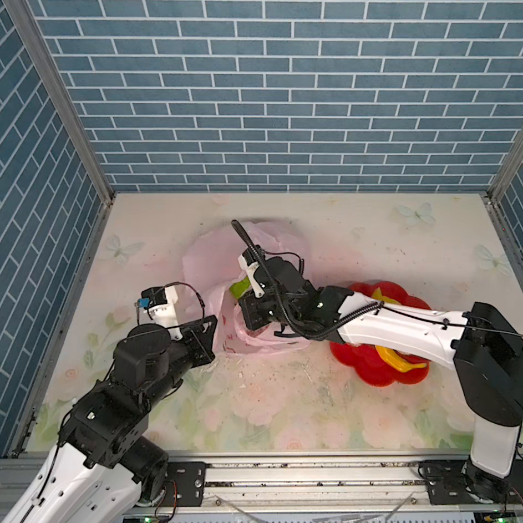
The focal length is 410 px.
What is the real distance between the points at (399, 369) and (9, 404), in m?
0.812
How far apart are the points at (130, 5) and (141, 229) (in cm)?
55.9
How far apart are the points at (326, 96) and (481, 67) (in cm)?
36.8
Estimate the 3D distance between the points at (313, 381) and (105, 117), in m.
0.837
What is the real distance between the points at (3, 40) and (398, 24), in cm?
81.9
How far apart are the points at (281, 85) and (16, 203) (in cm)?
64.4
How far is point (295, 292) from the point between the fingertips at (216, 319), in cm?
18.1
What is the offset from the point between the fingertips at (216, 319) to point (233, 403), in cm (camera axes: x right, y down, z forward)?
1.7, 19.8, 10.7
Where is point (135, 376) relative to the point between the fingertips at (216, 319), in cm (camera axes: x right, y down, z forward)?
-6.4, 2.3, -22.5
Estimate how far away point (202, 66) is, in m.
0.957
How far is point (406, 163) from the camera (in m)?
1.193
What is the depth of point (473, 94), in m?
1.020
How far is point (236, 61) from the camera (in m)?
0.953
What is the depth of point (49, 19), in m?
0.877
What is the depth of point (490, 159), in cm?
118.5
